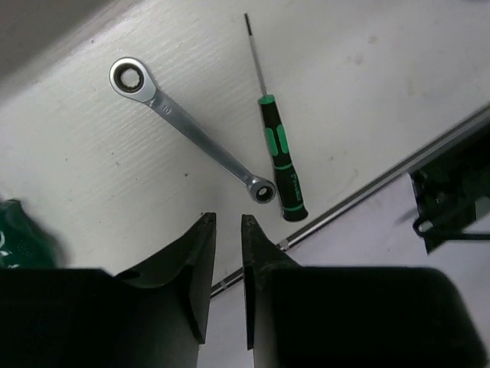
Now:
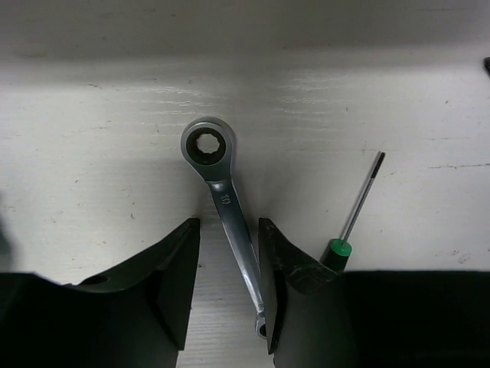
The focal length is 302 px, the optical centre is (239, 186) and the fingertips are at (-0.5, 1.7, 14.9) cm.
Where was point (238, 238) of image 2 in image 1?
[198, 138]
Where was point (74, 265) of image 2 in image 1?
[104, 226]
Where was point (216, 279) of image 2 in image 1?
[202, 177]
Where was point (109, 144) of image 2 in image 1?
[70, 119]
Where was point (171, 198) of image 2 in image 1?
[135, 133]
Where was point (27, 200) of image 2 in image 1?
[44, 194]
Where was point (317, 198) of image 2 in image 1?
[227, 73]
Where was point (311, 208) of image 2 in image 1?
[228, 83]
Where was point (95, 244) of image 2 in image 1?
[107, 201]
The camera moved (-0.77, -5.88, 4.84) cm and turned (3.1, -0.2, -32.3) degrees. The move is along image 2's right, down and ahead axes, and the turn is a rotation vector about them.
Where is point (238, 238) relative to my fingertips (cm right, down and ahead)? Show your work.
In image 1: (198, 138)
Lens distortion: small
With the camera's turn undone = (198, 138) rotated by (-3.1, 0.2, 32.3) degrees = (227, 140)
Parallax in y = 140 − 238 = -98 px
Pixels from centre = 140 − 186 = -46 px
Depth = (focal length × move down − pixels from centre × move ahead) ÷ parallax = (302 × (-5.88) − (-46) × 4.84) ÷ (-98) = (-1775.76 − (-222.64)) ÷ (-98) = -1553.12 ÷ (-98) = 15.8 cm
Right of the camera = (x − centre x) × depth ÷ focal length = (238 − 239) × 15.8 ÷ 302 = -0.1 cm
Down from the camera = (y − centre y) × depth ÷ focal length = (238 − 186) × 15.8 ÷ 302 = 2.7 cm
Offset = (right, down, depth) − fingertips = (-0.1, 2.7, 15.8) − (-0.5, 1.7, 14.9) = (0.4, 1.0, 0.9) cm
Would the fingertips close on that exact spot? maybe
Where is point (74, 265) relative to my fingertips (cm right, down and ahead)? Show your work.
In image 1: (104, 226)
Lens distortion: small
With the camera's turn undone = (104, 226) rotated by (-3.1, 0.2, 32.3) degrees = (100, 163)
Parallax in y = 163 − 265 = -102 px
Pixels from centre = 163 − 186 = -23 px
Depth = (focal length × move down − pixels from centre × move ahead) ÷ parallax = (302 × (-5.88) − (-23) × 4.84) ÷ (-102) = (-1775.76 − (-111.32)) ÷ (-102) = -1664.44 ÷ (-102) = 16.3 cm
Right of the camera = (x − centre x) × depth ÷ focal length = (74 − 239) × 16.3 ÷ 302 = -8.9 cm
Down from the camera = (y − centre y) × depth ÷ focal length = (265 − 186) × 16.3 ÷ 302 = 4.3 cm
Offset = (right, down, depth) − fingertips = (-8.9, 4.3, 16.3) − (-0.5, 1.7, 14.9) = (-8.4, 2.6, 1.4) cm
Would the fingertips close on that exact spot? no
